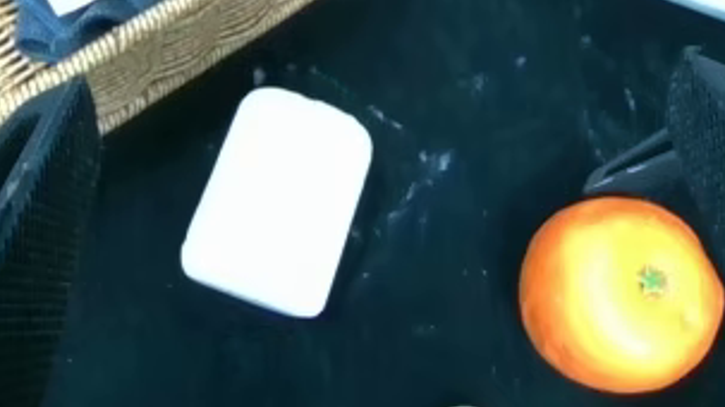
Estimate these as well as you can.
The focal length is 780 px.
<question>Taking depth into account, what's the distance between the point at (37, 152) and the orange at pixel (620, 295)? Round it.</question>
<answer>24 cm.</answer>
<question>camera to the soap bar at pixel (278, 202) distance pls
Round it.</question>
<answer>31 cm.</answer>
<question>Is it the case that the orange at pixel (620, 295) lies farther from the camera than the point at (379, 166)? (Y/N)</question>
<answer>N.</answer>
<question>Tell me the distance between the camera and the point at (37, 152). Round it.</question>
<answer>10 cm.</answer>
